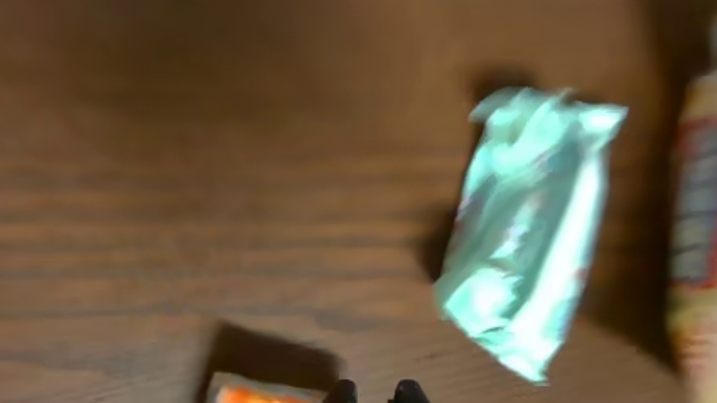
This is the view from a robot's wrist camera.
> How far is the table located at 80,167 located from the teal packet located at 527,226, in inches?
6.7
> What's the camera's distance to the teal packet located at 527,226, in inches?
8.4
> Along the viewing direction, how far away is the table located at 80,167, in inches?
7.9
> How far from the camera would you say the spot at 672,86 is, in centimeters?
28.3
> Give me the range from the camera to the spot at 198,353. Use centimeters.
20.9
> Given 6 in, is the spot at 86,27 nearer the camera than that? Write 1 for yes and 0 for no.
0
